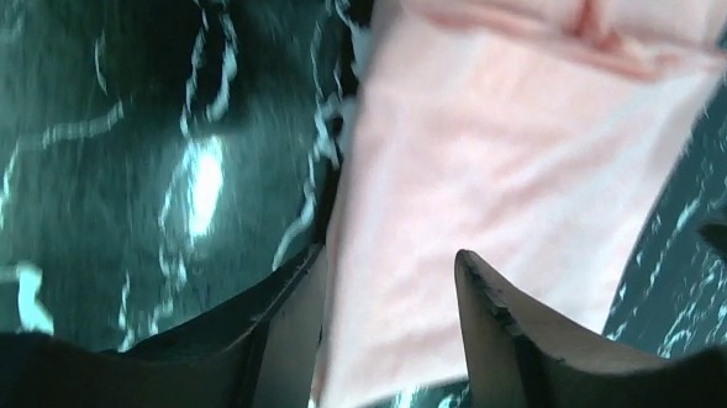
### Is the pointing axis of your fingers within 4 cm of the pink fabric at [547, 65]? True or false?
False

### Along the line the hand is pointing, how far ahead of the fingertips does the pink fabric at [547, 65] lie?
4.4 in

